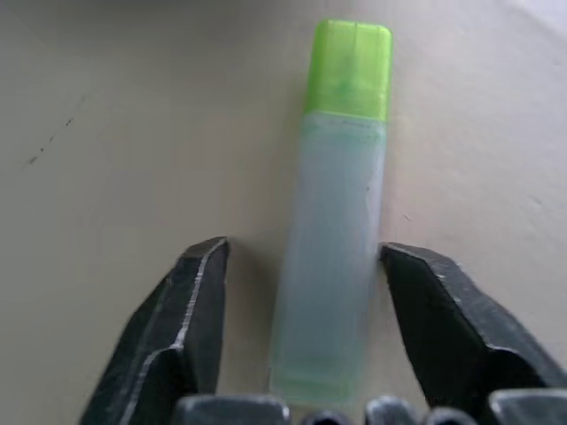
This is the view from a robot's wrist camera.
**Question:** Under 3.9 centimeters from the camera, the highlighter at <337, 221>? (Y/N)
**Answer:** N

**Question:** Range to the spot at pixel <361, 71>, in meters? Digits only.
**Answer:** 0.101

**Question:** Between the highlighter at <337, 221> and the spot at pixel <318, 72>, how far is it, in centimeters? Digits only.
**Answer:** 4.4

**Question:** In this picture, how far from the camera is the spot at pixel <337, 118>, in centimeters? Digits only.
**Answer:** 9.9

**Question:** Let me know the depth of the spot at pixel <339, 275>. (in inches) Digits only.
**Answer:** 3.6

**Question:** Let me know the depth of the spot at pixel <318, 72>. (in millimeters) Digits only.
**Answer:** 102

